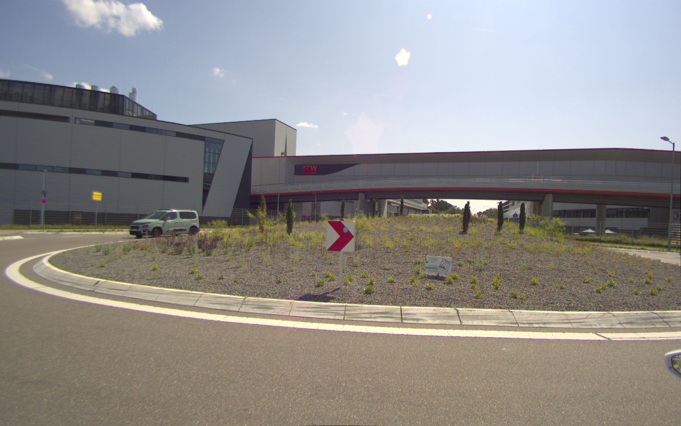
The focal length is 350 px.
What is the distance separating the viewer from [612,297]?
583 cm

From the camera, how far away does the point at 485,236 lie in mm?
12244

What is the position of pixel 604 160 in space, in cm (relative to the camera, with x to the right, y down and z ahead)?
(3855, -782, 5155)

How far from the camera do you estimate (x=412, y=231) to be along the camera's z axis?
12156 millimetres

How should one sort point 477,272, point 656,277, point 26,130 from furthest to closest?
point 26,130, point 656,277, point 477,272

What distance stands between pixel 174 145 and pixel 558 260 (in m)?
51.2

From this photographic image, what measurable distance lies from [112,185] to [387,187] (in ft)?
123

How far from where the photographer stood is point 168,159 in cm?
4903

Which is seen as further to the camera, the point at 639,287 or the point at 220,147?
the point at 220,147

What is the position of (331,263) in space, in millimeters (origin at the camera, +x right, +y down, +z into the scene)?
(-252, 1041, 7914)

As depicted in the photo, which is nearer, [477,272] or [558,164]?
[477,272]

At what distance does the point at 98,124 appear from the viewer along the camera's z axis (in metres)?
45.0

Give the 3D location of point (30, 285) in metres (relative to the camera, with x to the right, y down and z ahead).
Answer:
(-5.52, 1.19, 6.17)

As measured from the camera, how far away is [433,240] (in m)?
10.7

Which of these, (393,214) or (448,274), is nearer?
(448,274)

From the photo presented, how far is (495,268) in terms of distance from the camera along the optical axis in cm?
751

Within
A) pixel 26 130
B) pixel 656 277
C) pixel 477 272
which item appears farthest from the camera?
pixel 26 130

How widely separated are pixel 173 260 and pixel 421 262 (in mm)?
5836

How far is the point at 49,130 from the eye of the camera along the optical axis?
4309 cm

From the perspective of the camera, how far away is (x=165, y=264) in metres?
8.00

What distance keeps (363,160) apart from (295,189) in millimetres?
15430

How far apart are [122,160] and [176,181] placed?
270 inches

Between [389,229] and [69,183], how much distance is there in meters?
47.4
